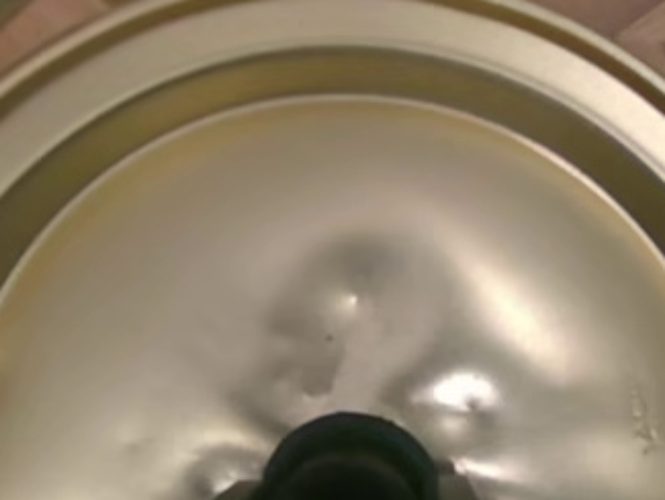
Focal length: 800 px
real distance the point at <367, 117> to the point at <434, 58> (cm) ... 1.6
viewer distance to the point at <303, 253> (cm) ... 14.6
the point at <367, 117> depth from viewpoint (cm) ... 14.6
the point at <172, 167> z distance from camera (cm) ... 14.9
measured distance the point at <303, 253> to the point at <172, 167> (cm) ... 2.7
